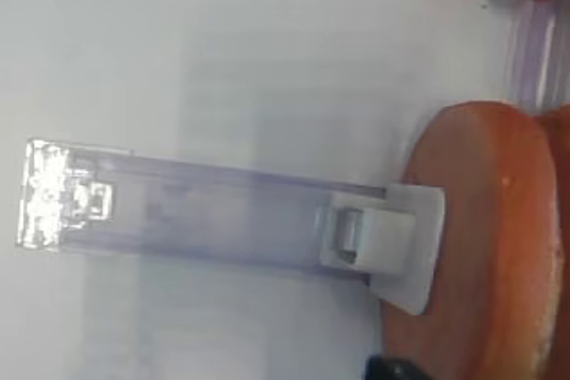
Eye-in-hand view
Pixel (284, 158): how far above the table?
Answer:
0.0 cm
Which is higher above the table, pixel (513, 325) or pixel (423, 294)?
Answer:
pixel (513, 325)
